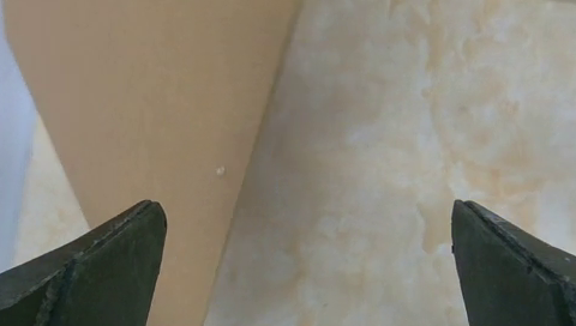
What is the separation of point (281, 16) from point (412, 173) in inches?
7.93

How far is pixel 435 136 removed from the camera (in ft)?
1.03

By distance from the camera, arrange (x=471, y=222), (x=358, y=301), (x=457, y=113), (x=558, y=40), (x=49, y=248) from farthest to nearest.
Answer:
1. (x=49, y=248)
2. (x=358, y=301)
3. (x=457, y=113)
4. (x=558, y=40)
5. (x=471, y=222)

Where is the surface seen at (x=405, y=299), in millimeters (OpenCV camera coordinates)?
(73, 84, 320)

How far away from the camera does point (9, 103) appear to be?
1.891 ft

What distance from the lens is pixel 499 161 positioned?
291mm

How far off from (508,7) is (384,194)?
13.4 cm

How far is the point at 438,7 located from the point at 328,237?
16.6cm

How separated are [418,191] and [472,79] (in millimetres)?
75

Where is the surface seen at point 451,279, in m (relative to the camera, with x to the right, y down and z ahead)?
(0.097, 0.069, 0.304)

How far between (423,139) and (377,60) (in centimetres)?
6.2

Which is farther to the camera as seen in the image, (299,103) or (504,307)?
(299,103)

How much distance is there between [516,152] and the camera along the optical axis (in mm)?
286

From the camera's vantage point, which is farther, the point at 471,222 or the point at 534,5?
the point at 534,5

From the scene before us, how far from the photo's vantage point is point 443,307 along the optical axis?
0.31m

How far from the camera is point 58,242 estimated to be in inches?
21.11

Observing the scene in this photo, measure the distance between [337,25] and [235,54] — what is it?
0.21 meters

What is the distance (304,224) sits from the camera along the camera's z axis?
14.40 inches

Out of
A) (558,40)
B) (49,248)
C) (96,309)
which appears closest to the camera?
(96,309)

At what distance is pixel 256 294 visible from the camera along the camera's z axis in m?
0.39

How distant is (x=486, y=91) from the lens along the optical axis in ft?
0.97

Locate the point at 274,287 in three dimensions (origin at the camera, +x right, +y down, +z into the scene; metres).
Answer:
(-0.010, 0.090, 0.379)

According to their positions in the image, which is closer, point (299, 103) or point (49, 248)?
point (299, 103)
